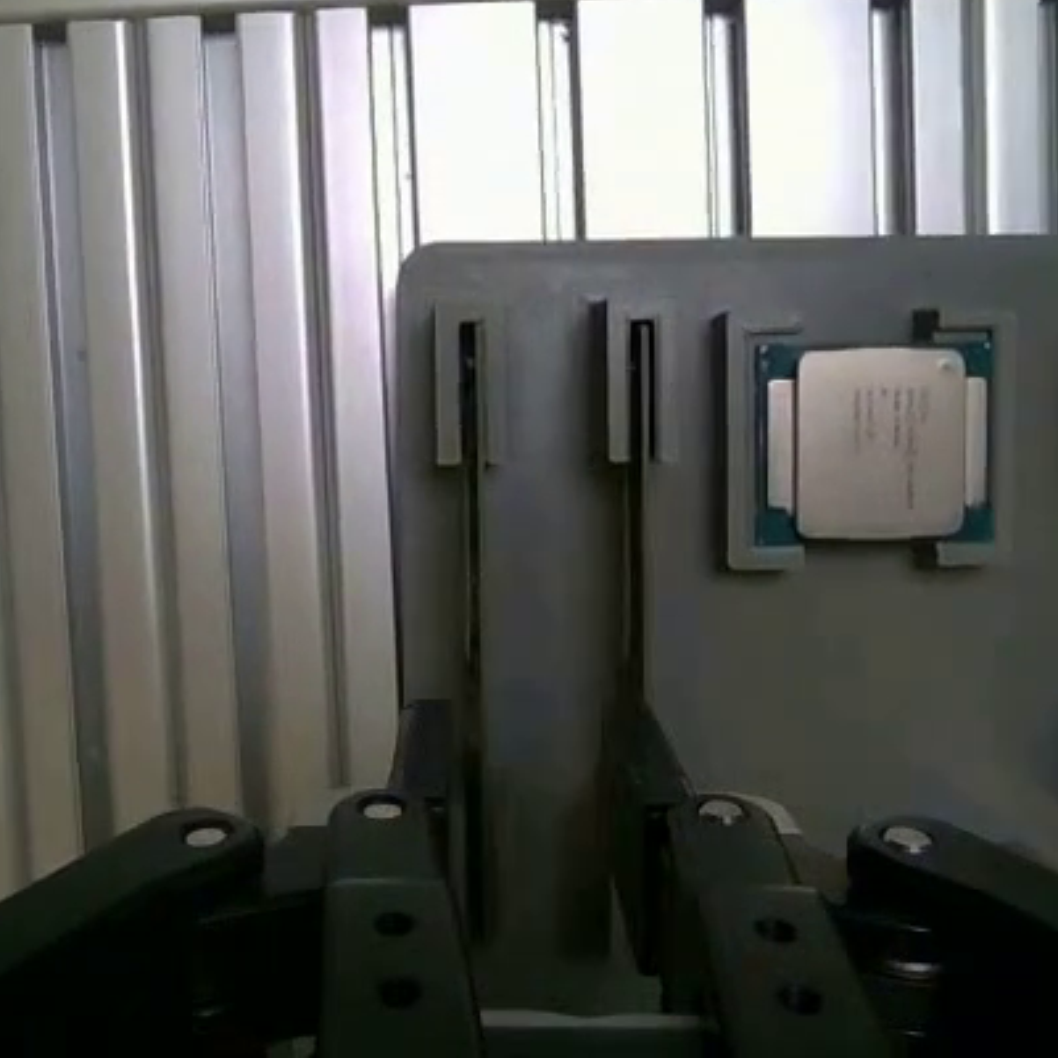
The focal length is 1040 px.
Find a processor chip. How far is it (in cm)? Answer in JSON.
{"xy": [877, 436], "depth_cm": 22.8}
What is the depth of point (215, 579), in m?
0.25
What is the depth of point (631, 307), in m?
0.22
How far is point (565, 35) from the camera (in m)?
0.25
